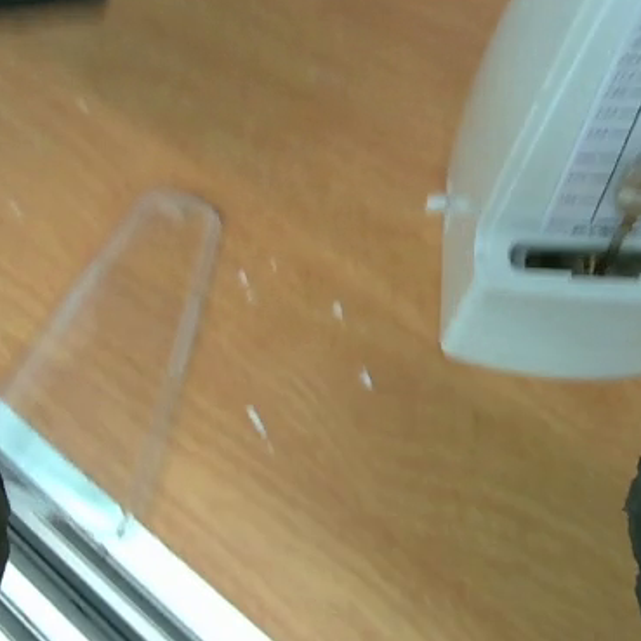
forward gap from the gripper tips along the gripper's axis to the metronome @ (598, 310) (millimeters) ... 115
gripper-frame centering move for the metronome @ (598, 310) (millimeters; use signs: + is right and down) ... (88, 35)
